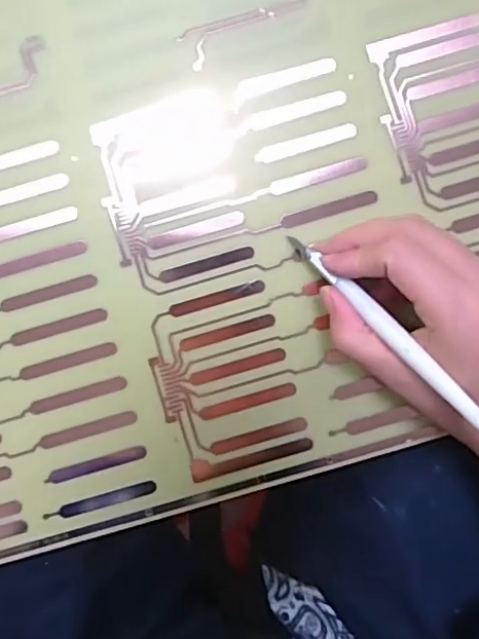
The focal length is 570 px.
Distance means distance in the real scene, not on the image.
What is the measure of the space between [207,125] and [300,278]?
97mm

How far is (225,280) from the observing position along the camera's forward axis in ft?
1.024

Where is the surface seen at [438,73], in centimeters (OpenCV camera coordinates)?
(10.9, -13.5, 31.0)

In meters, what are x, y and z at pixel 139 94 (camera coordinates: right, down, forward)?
(-0.055, -0.124, 0.298)

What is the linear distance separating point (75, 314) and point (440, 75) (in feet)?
0.782

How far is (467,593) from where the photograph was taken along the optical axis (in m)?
0.358

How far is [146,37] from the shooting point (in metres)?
0.295

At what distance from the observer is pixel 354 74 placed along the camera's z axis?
12.11 inches

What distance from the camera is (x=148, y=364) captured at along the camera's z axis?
313mm

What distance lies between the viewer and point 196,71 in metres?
0.300

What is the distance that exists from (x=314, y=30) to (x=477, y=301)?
0.167m

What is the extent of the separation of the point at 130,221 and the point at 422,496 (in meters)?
0.220

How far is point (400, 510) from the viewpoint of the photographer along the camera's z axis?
1.139 feet

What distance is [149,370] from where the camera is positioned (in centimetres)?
31.4

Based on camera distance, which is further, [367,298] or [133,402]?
[133,402]

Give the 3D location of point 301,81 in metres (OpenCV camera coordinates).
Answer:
(0.034, -0.130, 0.303)

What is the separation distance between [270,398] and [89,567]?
0.162m

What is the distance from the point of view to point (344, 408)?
1.069 ft

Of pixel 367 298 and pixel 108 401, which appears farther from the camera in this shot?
pixel 108 401

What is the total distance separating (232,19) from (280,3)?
28 mm

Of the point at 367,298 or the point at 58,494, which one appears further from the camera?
the point at 58,494
